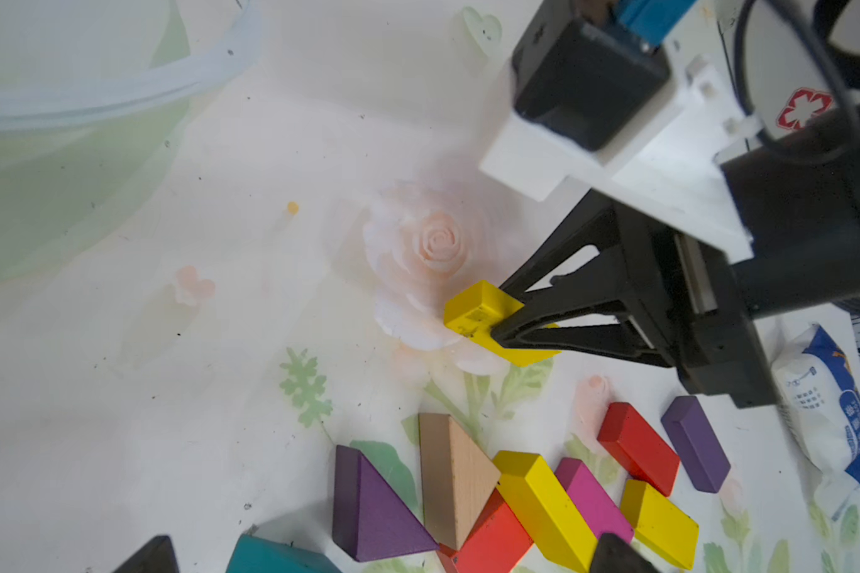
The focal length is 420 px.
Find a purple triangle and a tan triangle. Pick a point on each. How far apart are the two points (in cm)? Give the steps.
Purple triangle: at (374, 526), depth ≈ 17.7 cm
Tan triangle: at (459, 471), depth ≈ 20.0 cm
Offset across the image ≈ 4.2 cm
Depth offset = 20.0 - 17.7 = 2.3 cm
Distance = sqrt(offset across the image^2 + depth offset^2) = sqrt(4.2^2 + 2.3^2) = 4.8 cm
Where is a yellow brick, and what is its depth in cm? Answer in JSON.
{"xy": [534, 495], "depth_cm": 20.3}
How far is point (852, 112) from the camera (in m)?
0.127
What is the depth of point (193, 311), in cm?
18.6
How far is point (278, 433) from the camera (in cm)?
19.4
